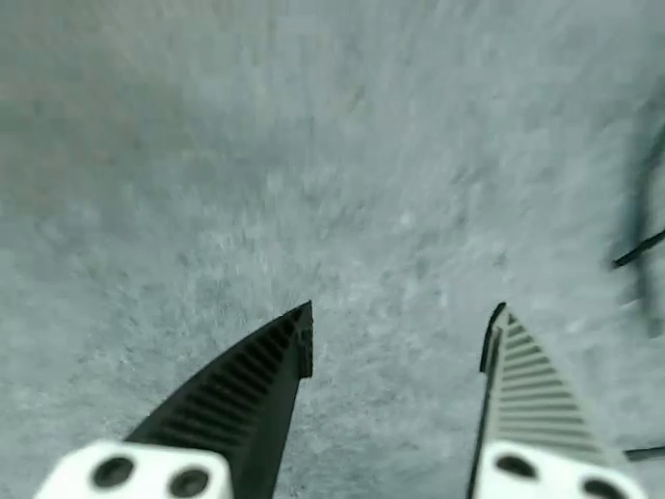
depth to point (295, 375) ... 119mm
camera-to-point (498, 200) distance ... 205mm
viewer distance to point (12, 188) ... 244mm
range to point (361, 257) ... 222mm
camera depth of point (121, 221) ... 239mm
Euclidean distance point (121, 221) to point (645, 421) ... 271mm
